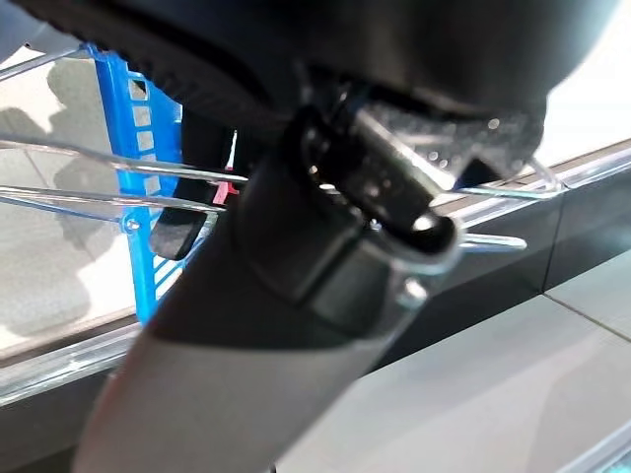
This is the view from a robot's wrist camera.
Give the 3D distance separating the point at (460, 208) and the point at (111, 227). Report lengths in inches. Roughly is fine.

25 in

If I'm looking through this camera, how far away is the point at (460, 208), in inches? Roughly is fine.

24 in

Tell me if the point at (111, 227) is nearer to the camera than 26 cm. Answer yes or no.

no

